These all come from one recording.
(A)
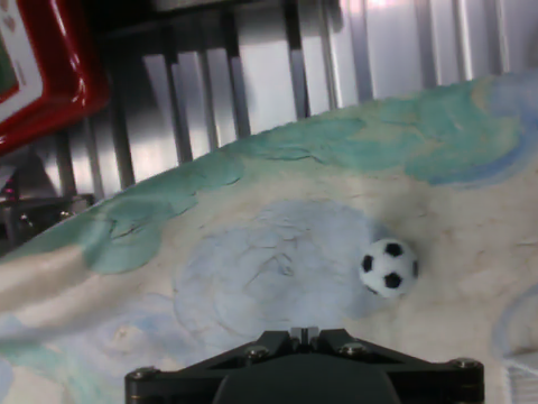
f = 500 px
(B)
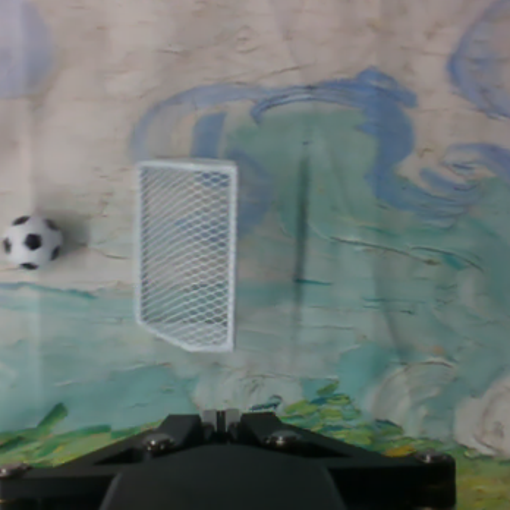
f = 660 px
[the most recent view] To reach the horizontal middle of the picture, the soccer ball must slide right.
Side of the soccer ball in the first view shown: right.
